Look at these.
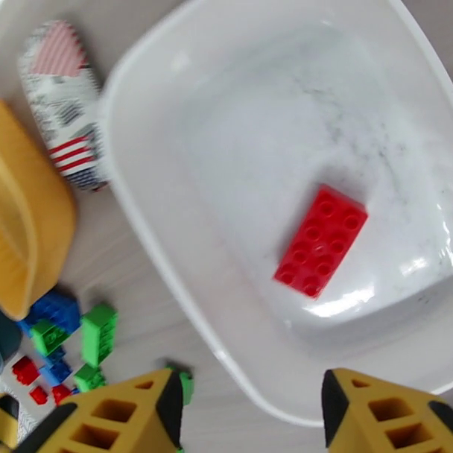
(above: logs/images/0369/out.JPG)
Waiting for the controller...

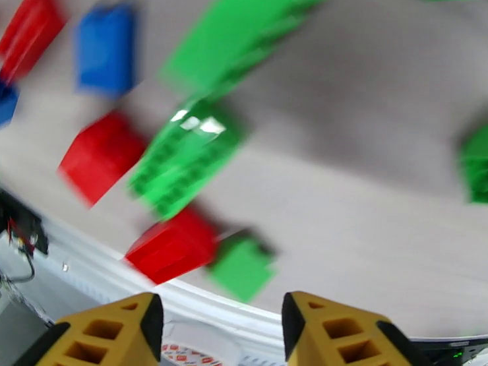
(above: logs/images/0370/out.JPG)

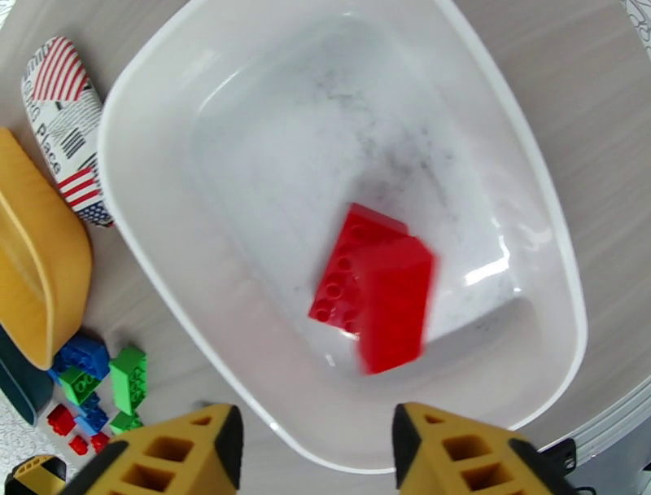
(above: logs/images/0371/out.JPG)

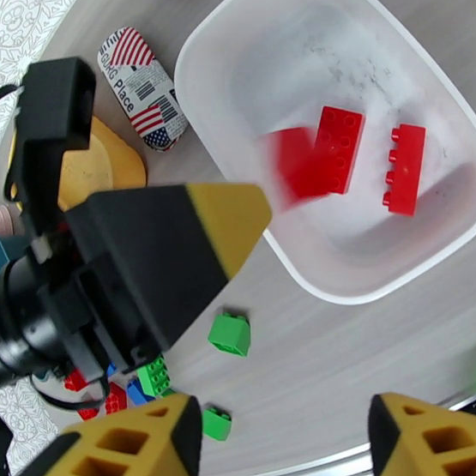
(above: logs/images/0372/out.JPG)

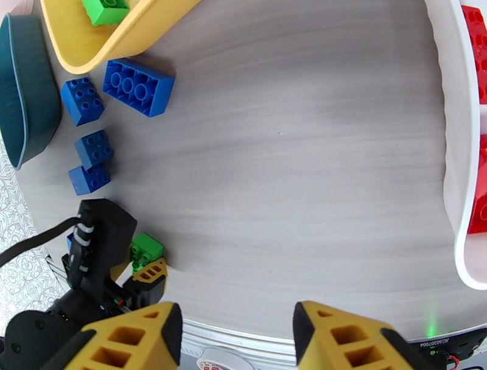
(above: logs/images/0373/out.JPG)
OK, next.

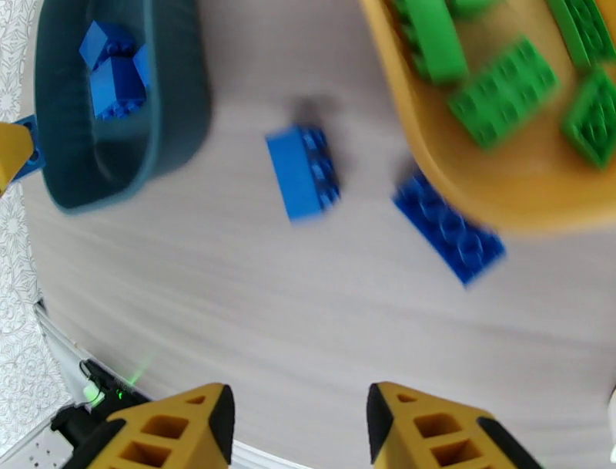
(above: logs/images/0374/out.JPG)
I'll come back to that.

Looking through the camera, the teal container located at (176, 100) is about 15 centimeters away.
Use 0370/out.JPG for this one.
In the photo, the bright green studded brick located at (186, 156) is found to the left of the gripper.
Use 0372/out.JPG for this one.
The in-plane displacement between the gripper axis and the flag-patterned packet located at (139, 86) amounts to 15 centimeters left and 7 centimeters up.
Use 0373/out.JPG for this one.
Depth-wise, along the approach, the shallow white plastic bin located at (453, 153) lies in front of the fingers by 6 centimeters.
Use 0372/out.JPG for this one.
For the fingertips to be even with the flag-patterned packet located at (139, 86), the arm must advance 29 centimeters.
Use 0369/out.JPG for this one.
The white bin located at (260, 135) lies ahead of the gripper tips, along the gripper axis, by 13 centimeters.
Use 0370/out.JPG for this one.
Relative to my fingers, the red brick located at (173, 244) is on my left.
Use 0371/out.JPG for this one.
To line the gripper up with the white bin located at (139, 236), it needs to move 8 centimeters left.
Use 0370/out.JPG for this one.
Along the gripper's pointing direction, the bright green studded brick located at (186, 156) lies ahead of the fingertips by 5 centimeters.
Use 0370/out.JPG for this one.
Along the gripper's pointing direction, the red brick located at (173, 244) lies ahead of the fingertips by 6 centimeters.
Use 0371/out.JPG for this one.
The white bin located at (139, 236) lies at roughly 14 centimeters from the camera.
